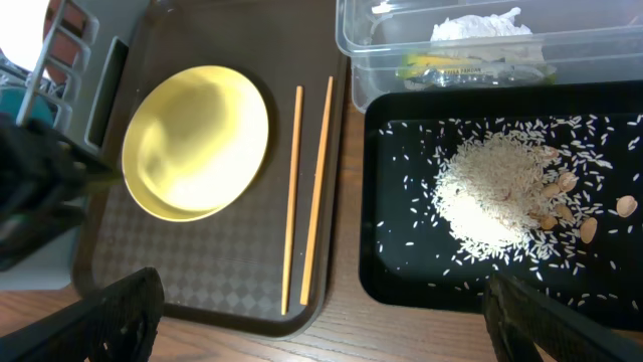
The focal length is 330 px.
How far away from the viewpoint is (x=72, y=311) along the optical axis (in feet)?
0.226

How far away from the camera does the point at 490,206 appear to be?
11.44 inches

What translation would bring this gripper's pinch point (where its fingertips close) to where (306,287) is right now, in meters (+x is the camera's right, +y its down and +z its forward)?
(-0.011, 0.067, 0.214)

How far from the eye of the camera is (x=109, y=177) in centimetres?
27.8

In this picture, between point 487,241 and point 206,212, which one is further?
point 206,212

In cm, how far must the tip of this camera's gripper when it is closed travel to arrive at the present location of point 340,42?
21.5

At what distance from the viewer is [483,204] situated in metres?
0.292

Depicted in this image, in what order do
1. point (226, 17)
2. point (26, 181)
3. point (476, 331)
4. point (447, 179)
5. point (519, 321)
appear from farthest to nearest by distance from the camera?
point (226, 17) → point (447, 179) → point (476, 331) → point (26, 181) → point (519, 321)

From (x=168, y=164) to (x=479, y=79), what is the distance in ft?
1.129

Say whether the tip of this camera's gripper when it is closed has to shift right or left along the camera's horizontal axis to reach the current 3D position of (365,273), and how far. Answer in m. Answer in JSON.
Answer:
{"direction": "right", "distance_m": 0.042}

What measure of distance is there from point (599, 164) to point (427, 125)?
5.82 inches

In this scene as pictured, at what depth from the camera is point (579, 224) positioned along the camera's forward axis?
0.271 metres

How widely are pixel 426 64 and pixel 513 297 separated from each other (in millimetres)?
228

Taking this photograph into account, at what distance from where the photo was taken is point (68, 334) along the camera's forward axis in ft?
0.205

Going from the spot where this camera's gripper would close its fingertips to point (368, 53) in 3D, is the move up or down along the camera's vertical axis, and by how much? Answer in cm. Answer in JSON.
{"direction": "up", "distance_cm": 13.2}

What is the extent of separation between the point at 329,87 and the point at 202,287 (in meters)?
0.251

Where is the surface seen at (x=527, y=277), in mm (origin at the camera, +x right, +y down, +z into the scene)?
(176, 82, 271)

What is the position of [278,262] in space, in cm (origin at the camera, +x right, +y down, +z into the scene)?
(-4.0, 8.3, 32.7)

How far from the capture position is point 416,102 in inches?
12.17

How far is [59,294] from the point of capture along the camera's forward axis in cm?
38.4

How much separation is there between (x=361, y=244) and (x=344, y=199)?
0.169 feet

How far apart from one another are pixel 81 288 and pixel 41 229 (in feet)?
0.528

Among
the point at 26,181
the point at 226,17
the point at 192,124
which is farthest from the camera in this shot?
the point at 226,17

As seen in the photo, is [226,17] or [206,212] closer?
[206,212]

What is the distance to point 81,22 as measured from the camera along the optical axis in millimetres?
383

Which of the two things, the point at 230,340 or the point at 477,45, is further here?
the point at 230,340

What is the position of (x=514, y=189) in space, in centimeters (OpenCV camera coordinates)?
(17.5, 0.9, 28.9)
